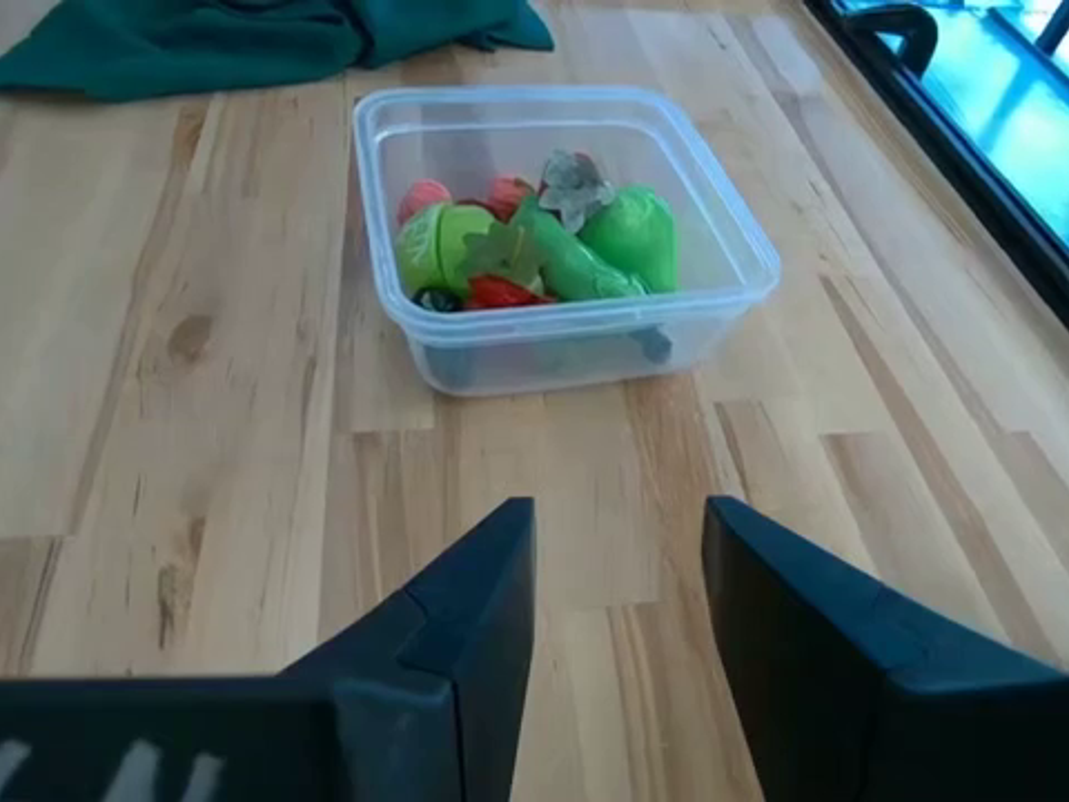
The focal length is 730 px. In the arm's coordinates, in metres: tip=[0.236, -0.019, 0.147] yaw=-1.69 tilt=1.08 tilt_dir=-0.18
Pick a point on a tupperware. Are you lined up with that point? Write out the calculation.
Tupperware: pixel (548, 353)
Going straight down, the gripper lands at: (538, 788)
Error right in the image ≈ -0.001 m
Error up in the image ≈ 0.163 m
Image right, in the arm's axes = (cos(yaw), sin(yaw)) = (cos(-1.69), sin(-1.69)) = (-0.119, -0.993)
Image up, in the arm's axes = (-sin(yaw), cos(yaw)) = (0.993, -0.119)
Move = error right · image right + error up · image up = -0.001 · (-0.119, -0.993) + 0.163 · (0.993, -0.119) = (0.162, -0.018) m
New position = tip + move = (0.236, -0.019) + (0.162, -0.018) = (0.398, -0.037) m
Length of the move = √(0.162² + (-0.018)²) = 0.163 m
Lined up (within 0.02 m)? 0.163 ≥ 0.02, so no
